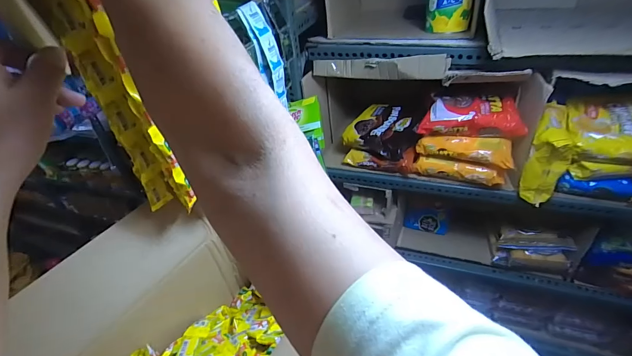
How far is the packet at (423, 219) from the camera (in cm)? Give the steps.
Edges: (404, 218), (448, 223)
True size ≈ 16.1 cm
Size in pixels = sqrt((448 - 404)^2 + (223 - 218)^2) = 44 px
Focal length ≈ 330 px
Depth = focal length * true size / size in pixels = 330 * 16.1 / 44 = 120.8 cm
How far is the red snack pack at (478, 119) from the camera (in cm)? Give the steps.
Edges: (417, 125), (527, 130)
True size ≈ 26.4 cm
Size in pixels = sqrt((527 - 417)^2 + (130 - 125)^2) = 110 px
Depth = focal length * true size / size in pixels = 330 * 26.4 / 110 = 79.2 cm
